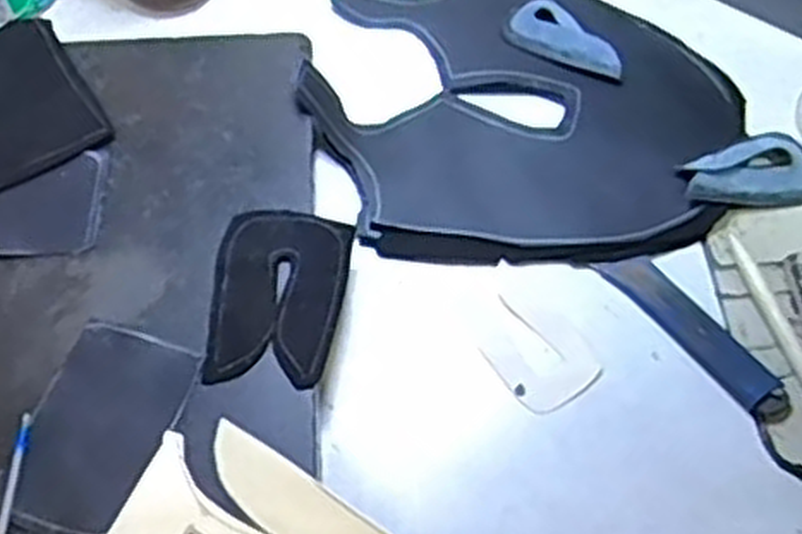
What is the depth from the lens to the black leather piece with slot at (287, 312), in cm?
48.0
